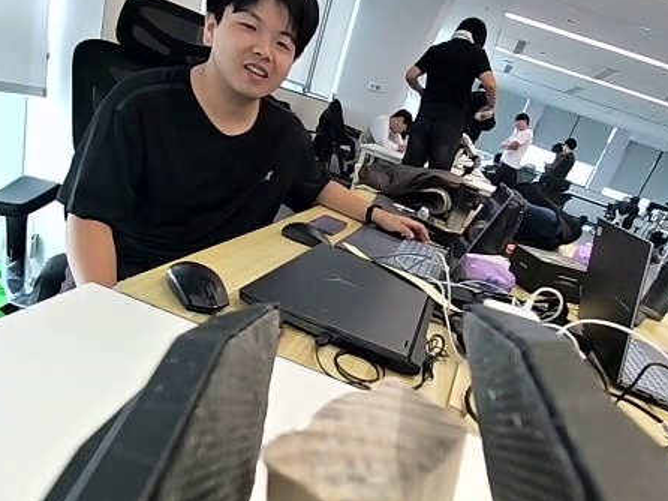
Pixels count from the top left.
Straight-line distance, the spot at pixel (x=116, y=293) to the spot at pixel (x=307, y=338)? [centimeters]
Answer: About 22.4 cm apart.
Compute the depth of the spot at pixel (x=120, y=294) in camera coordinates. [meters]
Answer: I'd estimate 0.539 m.
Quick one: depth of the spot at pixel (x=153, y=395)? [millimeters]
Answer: 64 mm, roughly.
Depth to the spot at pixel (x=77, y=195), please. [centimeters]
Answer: The depth is 90.9 cm.
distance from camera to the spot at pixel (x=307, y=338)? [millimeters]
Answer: It's 577 mm away.
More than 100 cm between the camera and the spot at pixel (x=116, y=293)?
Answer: no
